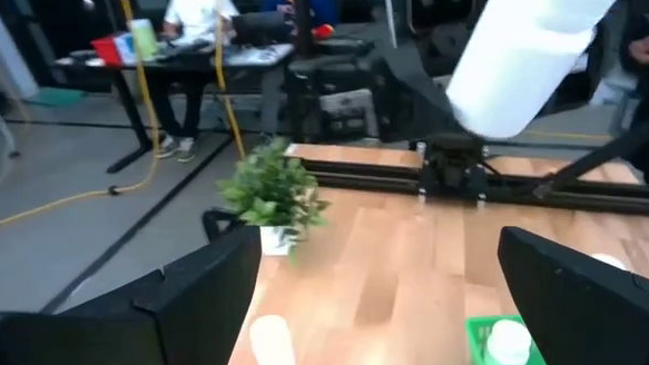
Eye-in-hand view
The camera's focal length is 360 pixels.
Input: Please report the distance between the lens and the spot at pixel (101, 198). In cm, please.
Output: 240.4 cm
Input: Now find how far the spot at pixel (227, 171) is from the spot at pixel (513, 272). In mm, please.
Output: 2581 mm
